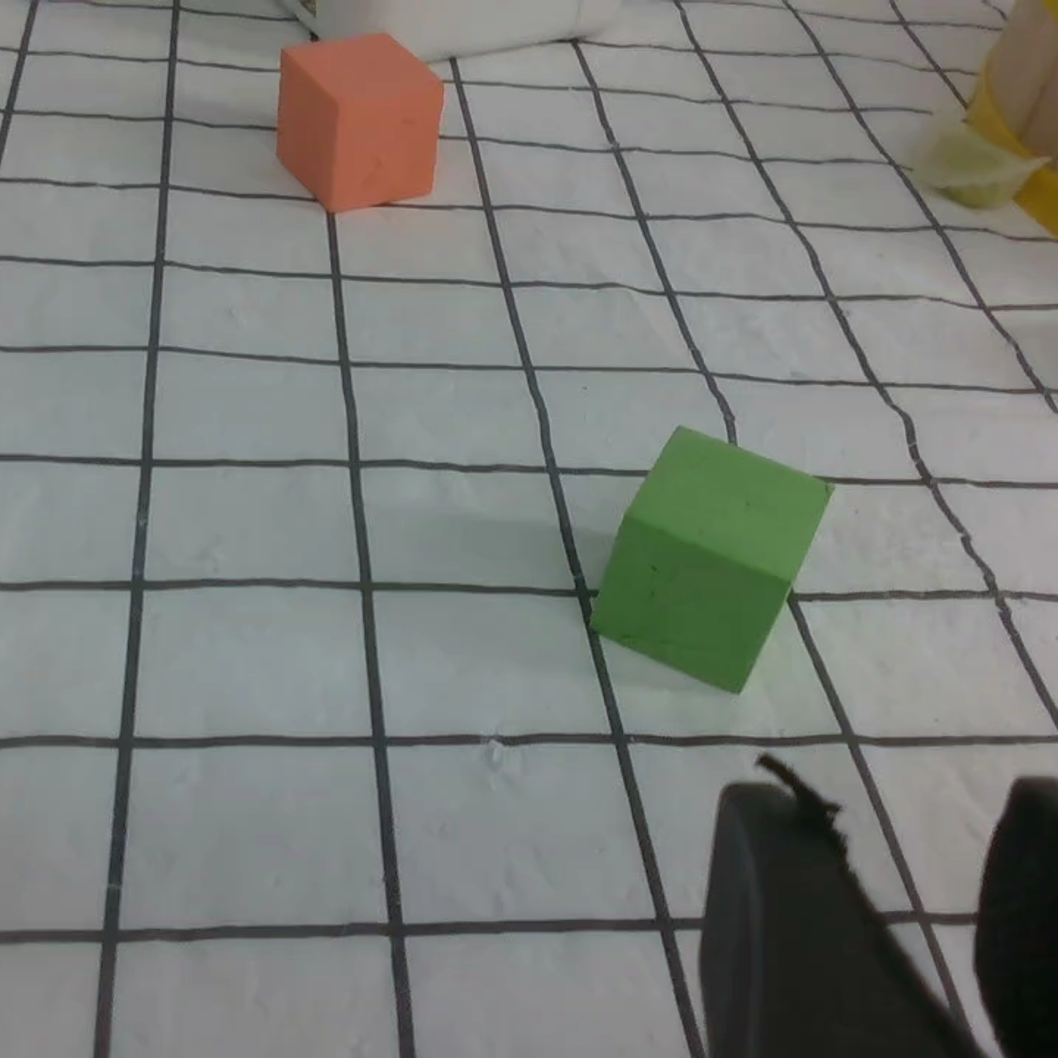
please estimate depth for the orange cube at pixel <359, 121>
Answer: 37.0 cm
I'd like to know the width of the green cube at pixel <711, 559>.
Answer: 3.5 cm
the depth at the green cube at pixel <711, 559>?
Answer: 25.2 cm
